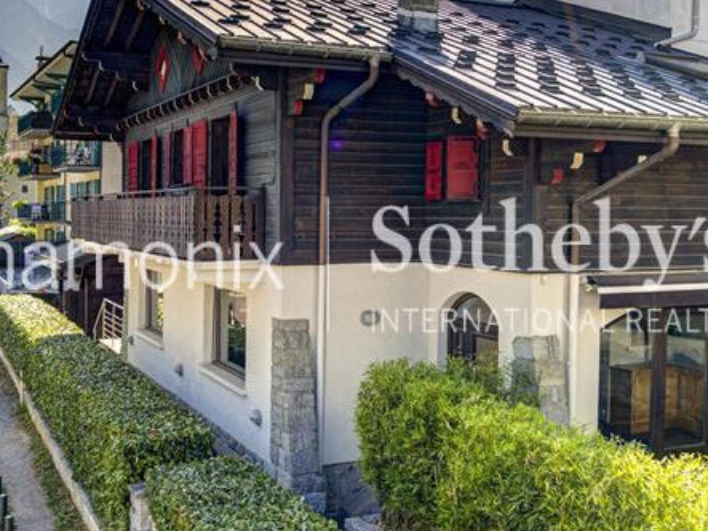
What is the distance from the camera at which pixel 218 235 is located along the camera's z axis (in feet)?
39.2

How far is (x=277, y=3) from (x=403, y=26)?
1.94 metres

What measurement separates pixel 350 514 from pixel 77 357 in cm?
622

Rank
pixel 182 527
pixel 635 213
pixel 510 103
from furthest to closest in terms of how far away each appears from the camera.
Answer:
pixel 635 213, pixel 510 103, pixel 182 527

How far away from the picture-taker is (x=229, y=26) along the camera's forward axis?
10.7 m

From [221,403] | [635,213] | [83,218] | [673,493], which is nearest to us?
[673,493]

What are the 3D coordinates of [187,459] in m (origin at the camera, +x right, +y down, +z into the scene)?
(-1.96, 2.28, 9.65)

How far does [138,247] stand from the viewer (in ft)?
48.0

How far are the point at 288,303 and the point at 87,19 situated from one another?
790 centimetres

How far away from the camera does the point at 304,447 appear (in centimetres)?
1183

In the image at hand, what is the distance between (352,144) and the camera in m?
12.0

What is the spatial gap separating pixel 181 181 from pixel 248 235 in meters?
4.24

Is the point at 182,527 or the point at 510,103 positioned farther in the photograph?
the point at 510,103

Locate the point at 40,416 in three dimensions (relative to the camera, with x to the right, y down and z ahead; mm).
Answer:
(-6098, 2933, 15859)

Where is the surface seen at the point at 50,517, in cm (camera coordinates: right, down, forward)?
(-451, 373, 1210)

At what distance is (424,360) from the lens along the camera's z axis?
41.2ft

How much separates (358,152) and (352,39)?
66.4 inches

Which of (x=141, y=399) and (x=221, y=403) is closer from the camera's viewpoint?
(x=141, y=399)

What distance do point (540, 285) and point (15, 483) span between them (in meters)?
9.12

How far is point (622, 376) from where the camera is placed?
11657mm

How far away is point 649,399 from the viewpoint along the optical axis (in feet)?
39.1

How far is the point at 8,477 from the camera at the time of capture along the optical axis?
45.2ft

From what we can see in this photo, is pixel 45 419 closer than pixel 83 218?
Yes
